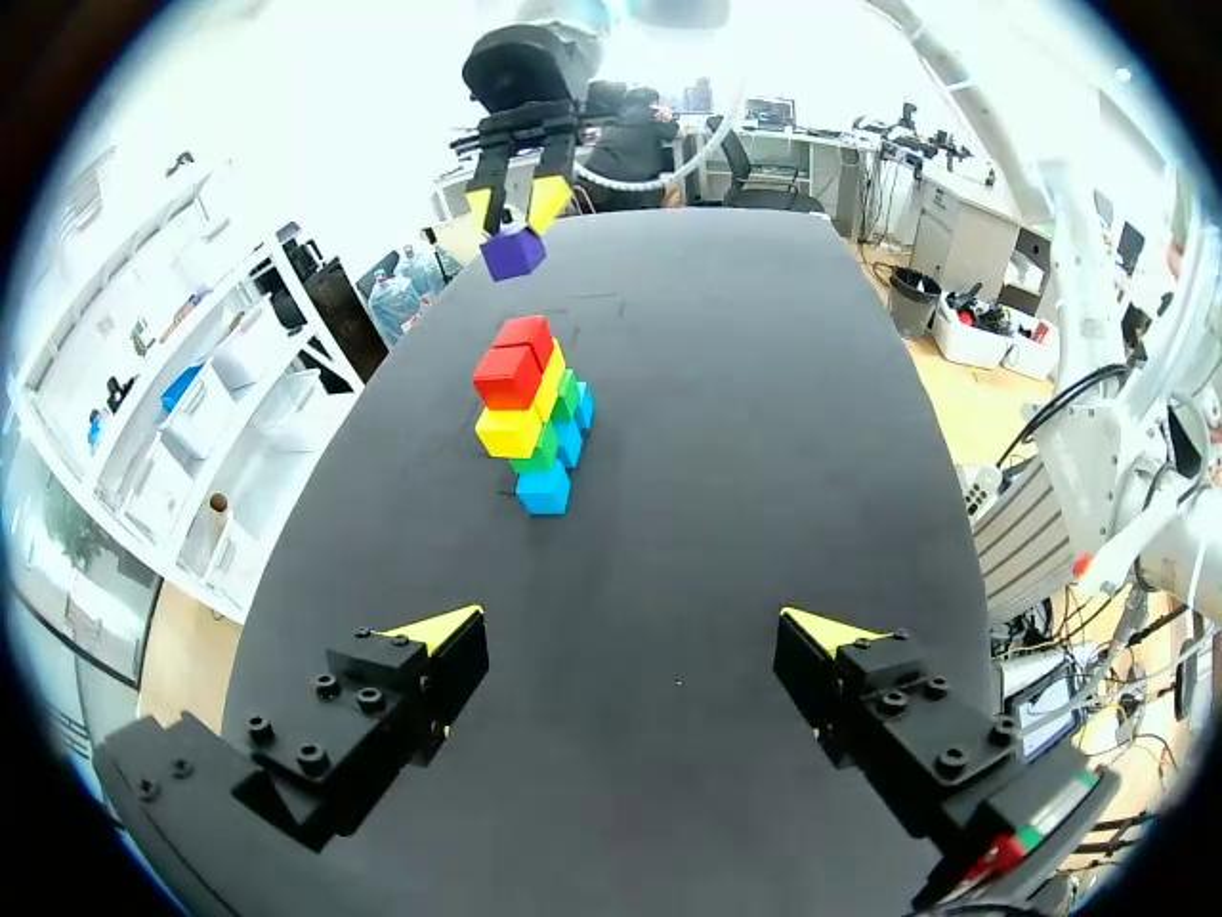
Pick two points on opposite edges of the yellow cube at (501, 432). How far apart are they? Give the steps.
True size ≈ 4.3 cm
Edge pixels: (476, 432), (541, 432)
Size in the image = 541 - 476 = 65 px
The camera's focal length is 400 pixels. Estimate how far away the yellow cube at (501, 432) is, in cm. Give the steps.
Distance = focal length · true size / size in the image = 400 · 4.3 / 65 = 26.5 cm
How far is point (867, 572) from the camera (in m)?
0.239
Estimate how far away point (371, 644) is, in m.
0.063
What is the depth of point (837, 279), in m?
0.467
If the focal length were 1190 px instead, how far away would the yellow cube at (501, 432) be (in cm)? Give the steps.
Distance = focal length · true size / size in the image = 1190 · 4.3 / 65 = 78.7 cm
